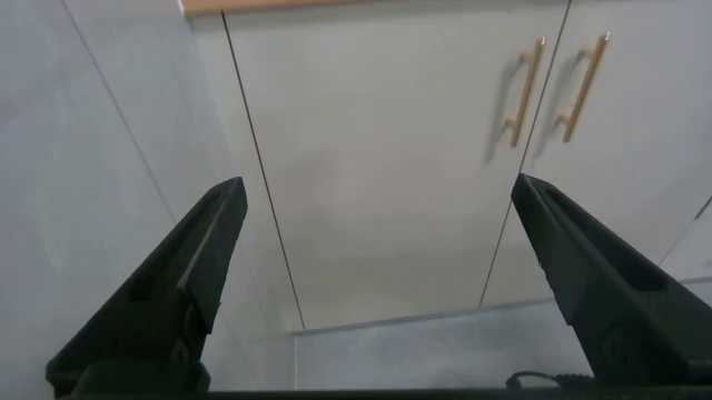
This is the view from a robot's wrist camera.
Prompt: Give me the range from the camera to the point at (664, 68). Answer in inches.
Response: Around 17.0 inches.

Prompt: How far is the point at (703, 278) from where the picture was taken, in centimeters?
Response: Looks like 73.8 centimeters.

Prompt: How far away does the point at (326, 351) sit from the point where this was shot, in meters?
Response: Approximately 0.794 meters.

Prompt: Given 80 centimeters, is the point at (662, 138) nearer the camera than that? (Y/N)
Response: Y

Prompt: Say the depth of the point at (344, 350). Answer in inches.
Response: 31.4 inches, roughly.

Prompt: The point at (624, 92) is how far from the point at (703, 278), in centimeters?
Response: It comes to 56.3 centimeters.

